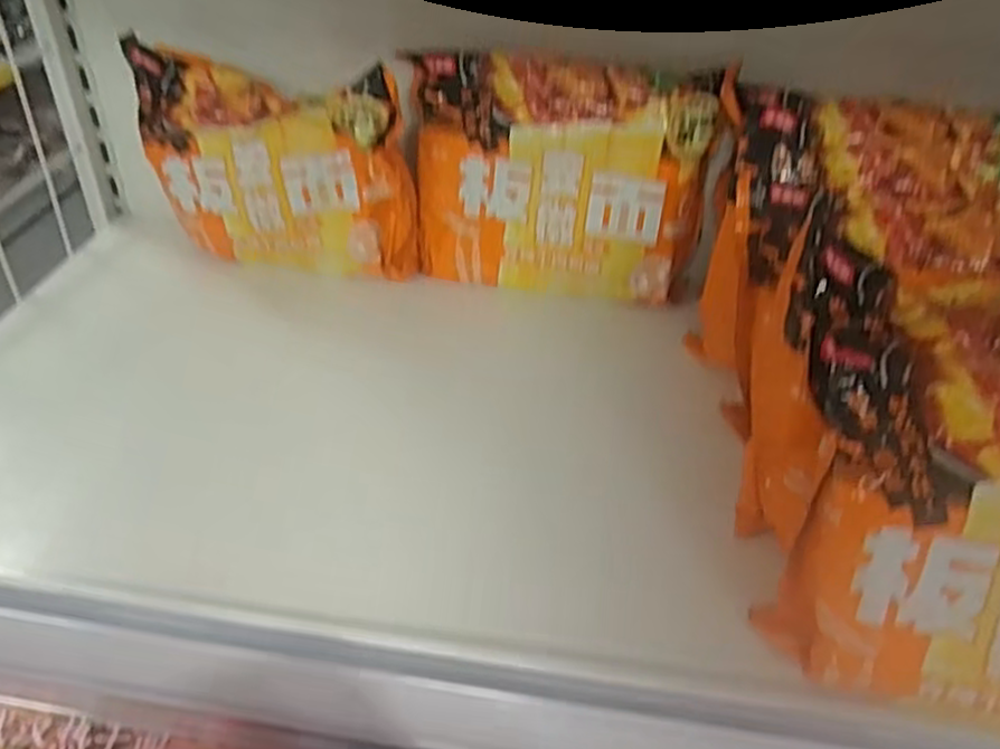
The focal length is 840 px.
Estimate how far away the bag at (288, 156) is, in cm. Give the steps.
Edges: (119, 39), (417, 270)
Physical span ≈ 22.0 cm
Apparent span = √((417 − 119)² + (270 − 39)²) = 377 px
Depth = focal length × physical span ÷ apparent span = 840 × 22.0 ÷ 377 = 49.0 cm
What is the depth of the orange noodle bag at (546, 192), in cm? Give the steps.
Edges: (415, 177), (707, 177)
Physical span ≈ 16.6 cm
Apparent span = 707 − 415 = 292 px
Depth = focal length × physical span ÷ apparent span = 840 × 16.6 ÷ 292 = 47.8 cm
